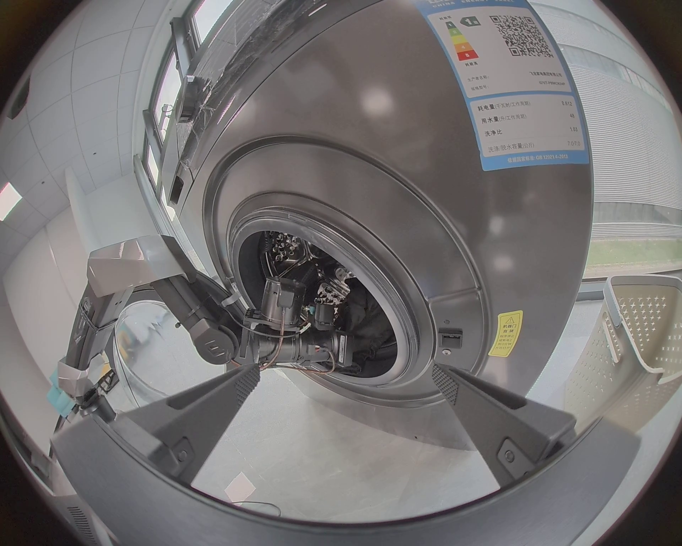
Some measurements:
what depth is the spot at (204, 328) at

Along the camera's viewing axis, the spot at (204, 328) is 189 millimetres out.

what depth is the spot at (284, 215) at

Along the camera's viewing axis, the spot at (284, 215) is 164 millimetres out.

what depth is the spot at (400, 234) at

Along the camera's viewing axis, the spot at (400, 234) is 121 millimetres out.

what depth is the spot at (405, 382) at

Along the camera's viewing axis, the spot at (405, 382) is 224 millimetres out.

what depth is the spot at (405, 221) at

Along the camera's viewing axis, the spot at (405, 221) is 113 millimetres out.

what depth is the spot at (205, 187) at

Along the camera's viewing axis, the spot at (205, 187) is 198 millimetres out.

